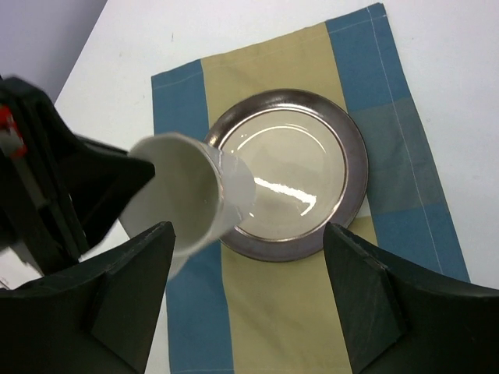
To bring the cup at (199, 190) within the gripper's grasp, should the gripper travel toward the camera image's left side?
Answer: yes
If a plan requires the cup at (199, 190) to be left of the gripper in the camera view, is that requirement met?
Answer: yes
